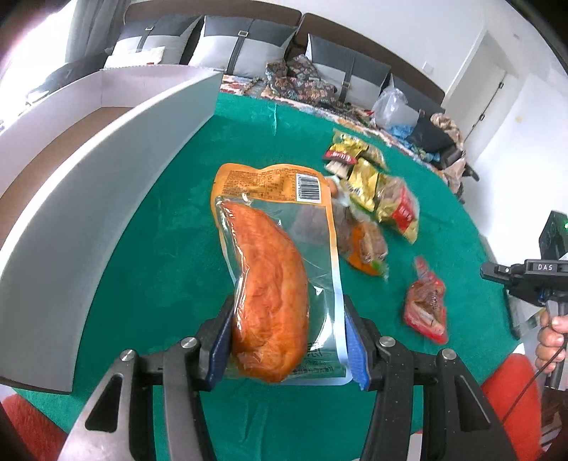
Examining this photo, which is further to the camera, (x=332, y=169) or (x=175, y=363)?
(x=332, y=169)

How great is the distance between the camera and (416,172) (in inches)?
23.79

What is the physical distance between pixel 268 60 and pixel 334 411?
145.9 centimetres

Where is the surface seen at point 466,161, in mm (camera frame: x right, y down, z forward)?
(1268, -582, 1068)

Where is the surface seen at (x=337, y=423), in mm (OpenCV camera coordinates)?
(43, 152, 136)

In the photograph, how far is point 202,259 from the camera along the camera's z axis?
193 millimetres

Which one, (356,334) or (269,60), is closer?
(356,334)

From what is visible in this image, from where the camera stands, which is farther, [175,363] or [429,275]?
[429,275]

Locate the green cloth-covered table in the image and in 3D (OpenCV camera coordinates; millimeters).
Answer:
(177, 248), at (-104, 4, 190)

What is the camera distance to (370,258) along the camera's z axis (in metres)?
0.24

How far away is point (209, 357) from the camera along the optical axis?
0.07m

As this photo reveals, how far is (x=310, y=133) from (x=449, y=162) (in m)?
1.30

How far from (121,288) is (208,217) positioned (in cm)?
11.7

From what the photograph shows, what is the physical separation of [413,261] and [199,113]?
0.42m

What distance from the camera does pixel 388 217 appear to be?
0.30 meters

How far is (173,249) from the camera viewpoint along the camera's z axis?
0.617 feet

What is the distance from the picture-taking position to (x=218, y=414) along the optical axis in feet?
0.39

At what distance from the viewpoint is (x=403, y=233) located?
29.9 centimetres
